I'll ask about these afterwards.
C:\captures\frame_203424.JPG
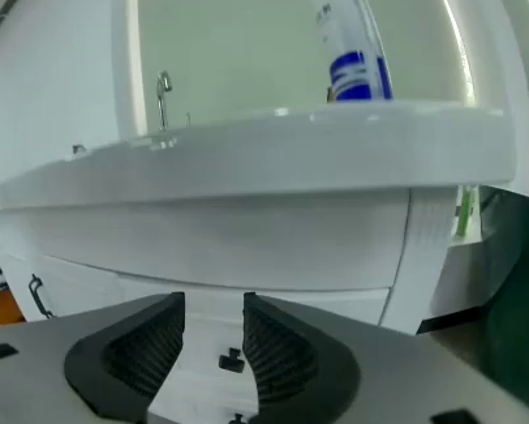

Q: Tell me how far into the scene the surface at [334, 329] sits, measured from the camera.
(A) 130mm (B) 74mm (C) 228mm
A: B
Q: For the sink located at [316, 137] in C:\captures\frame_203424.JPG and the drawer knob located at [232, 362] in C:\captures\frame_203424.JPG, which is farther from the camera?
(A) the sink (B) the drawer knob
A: B
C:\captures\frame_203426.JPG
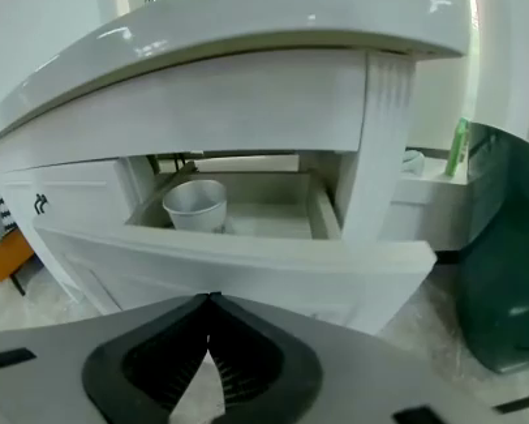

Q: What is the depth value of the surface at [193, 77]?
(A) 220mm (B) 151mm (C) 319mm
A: B
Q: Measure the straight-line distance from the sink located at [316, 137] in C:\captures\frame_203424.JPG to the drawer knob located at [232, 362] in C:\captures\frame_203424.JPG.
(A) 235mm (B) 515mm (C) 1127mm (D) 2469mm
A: A
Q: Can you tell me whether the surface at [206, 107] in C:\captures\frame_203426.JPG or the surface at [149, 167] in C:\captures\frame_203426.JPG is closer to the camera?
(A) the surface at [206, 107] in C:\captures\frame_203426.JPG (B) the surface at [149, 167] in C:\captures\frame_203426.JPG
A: A
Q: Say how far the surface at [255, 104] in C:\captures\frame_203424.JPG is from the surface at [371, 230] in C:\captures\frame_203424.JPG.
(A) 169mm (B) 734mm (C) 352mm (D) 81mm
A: B
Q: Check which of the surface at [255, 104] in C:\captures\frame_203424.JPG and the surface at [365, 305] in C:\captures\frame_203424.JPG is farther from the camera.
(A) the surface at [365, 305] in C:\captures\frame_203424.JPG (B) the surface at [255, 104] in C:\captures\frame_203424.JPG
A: B
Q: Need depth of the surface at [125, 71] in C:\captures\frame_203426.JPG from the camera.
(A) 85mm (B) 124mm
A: B
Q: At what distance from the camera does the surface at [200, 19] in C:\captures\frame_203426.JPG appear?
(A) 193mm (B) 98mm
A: B
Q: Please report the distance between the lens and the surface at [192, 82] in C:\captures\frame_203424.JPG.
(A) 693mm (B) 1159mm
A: A
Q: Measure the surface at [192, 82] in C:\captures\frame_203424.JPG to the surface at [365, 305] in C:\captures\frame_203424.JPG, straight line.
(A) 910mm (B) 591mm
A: A
